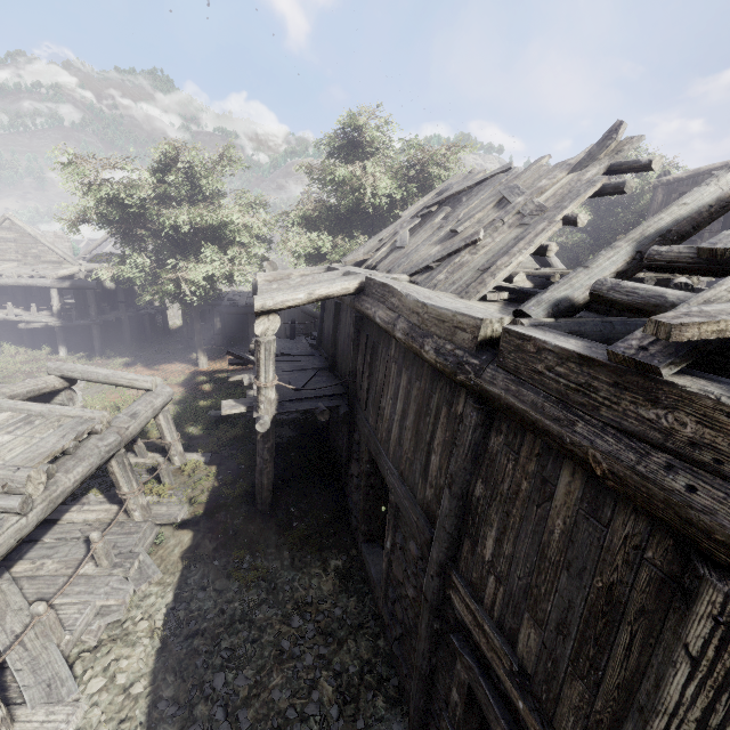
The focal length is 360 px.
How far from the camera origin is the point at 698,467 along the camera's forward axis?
1990 millimetres

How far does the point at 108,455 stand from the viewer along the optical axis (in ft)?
24.4

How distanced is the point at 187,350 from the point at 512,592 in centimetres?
2493

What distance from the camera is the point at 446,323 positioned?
4.65 metres

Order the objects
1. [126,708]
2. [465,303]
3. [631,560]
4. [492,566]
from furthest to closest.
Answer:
[126,708], [465,303], [492,566], [631,560]

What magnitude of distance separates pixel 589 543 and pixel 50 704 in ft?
23.1

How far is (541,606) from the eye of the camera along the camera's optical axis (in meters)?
3.09

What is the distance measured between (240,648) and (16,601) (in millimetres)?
3854

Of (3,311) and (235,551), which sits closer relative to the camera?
(235,551)

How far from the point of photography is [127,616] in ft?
24.1

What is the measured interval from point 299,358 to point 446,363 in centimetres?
844

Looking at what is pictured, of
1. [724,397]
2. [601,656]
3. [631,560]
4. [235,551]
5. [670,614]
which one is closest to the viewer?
[724,397]

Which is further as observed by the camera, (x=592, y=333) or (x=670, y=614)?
(x=592, y=333)

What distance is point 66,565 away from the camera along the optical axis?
281 inches

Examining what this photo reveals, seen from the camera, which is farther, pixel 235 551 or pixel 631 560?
pixel 235 551

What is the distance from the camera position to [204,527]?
893 centimetres

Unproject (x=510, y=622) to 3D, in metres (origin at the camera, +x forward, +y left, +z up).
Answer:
(3.48, -1.39, -2.45)

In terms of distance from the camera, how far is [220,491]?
9.62 m

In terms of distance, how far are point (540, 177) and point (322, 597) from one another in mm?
10318

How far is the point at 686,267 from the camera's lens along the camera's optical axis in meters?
3.00

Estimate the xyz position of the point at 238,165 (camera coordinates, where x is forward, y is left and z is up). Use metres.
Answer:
(17.59, 6.08, 9.59)

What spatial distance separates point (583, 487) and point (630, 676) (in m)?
1.17

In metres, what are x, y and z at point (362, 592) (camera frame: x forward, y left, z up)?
(8.15, 0.06, -5.08)
